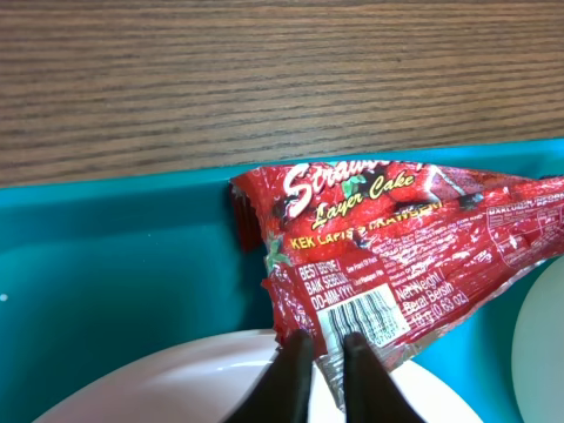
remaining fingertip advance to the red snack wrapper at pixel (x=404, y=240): 3.8 centimetres.
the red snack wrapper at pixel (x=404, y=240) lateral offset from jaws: 2.6 centimetres to the right.
